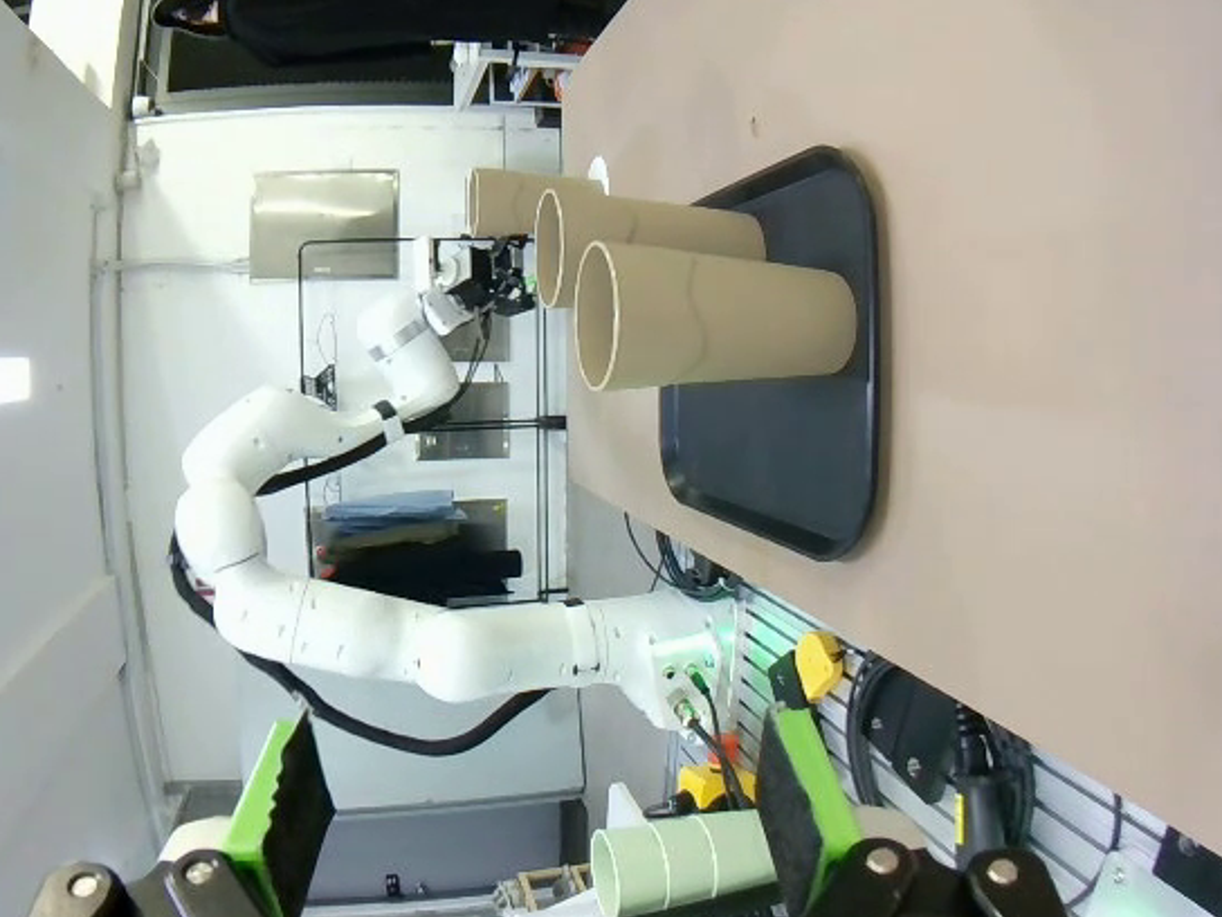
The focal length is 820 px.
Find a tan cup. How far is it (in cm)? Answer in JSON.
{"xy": [666, 315], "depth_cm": 42.4}
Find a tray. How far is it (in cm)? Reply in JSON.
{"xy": [785, 473], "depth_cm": 55.9}
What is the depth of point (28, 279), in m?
2.851
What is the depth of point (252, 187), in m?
3.972
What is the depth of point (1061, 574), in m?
0.313
